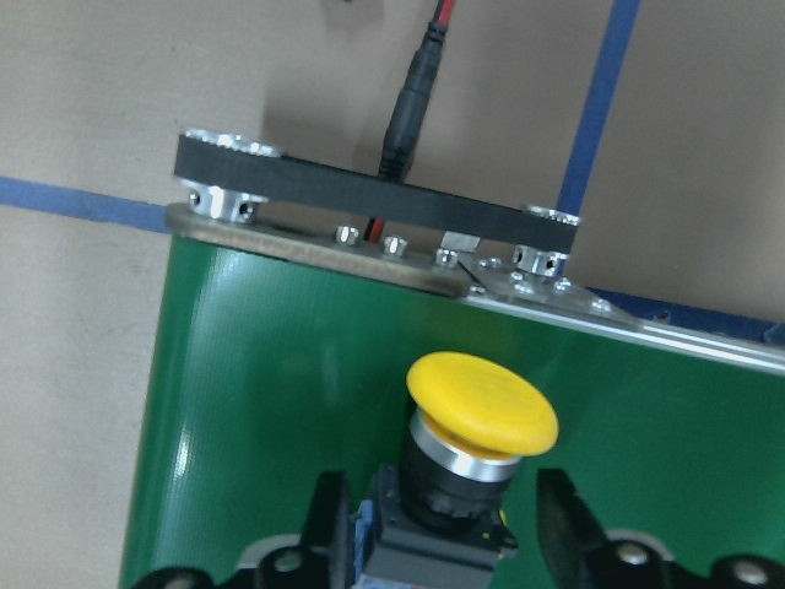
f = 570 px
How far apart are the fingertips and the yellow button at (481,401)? 4.0 cm away.
